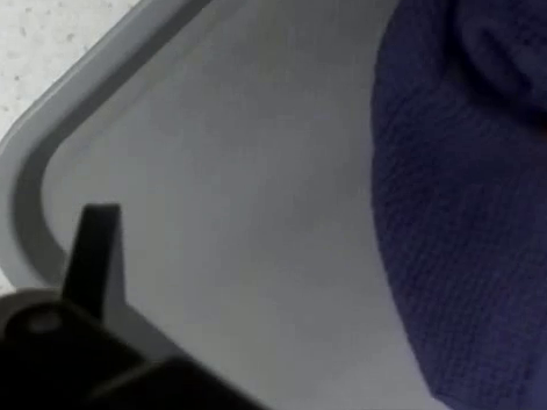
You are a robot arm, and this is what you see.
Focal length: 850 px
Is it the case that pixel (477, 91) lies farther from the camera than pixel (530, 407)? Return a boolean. False
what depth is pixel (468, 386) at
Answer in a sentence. Its depth is about 38.4 cm.
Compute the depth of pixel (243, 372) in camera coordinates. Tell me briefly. Around 38.2 cm.
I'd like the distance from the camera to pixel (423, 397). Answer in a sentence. The camera is 40.3 cm from pixel (423, 397).
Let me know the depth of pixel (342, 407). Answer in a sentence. Its depth is about 39.8 cm.
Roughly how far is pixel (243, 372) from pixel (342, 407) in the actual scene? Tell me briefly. Approximately 5.0 cm.
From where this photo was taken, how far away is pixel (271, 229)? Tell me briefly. 35.1 cm, roughly.
